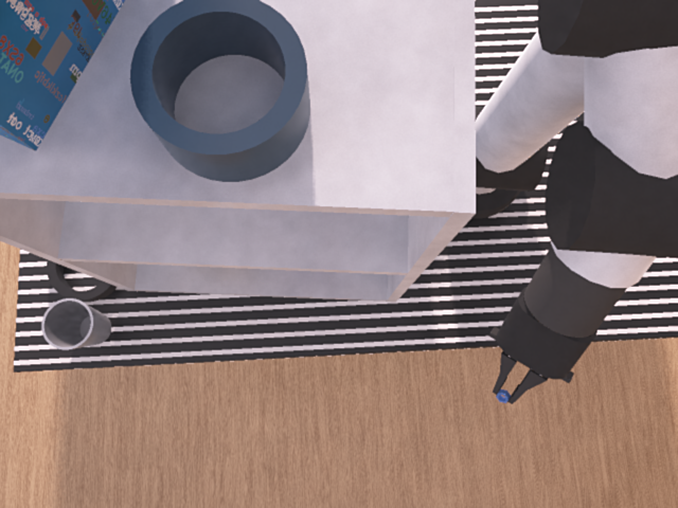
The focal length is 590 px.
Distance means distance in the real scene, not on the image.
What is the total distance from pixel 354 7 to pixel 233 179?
0.145 metres

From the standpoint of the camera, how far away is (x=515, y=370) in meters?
1.589

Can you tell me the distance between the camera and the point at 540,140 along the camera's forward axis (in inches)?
24.04

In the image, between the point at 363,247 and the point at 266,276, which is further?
the point at 266,276

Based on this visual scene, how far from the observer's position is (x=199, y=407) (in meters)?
1.563

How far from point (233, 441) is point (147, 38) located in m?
1.369

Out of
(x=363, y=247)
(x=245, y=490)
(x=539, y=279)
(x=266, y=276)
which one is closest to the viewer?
(x=539, y=279)

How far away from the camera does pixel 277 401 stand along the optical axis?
61.74 inches

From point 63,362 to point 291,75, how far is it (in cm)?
65.9

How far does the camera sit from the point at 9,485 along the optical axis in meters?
1.522

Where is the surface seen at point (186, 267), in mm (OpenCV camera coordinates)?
(-217, 19, 838)

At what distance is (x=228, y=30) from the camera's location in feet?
1.182

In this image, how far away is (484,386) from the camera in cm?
158.0

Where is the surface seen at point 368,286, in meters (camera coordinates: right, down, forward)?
(0.041, 0.046, 0.835)

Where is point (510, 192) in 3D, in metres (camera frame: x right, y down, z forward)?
(0.245, -0.089, 0.842)

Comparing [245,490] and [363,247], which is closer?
[363,247]

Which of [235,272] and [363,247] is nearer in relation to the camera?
[363,247]

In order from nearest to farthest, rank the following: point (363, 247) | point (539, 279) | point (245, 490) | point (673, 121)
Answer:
1. point (673, 121)
2. point (539, 279)
3. point (363, 247)
4. point (245, 490)

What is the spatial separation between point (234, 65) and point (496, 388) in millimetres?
441

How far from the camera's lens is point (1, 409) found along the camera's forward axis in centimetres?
155.9

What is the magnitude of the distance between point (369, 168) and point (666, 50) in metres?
0.204

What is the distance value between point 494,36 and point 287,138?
0.700 m

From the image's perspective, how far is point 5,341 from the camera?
62.73 inches
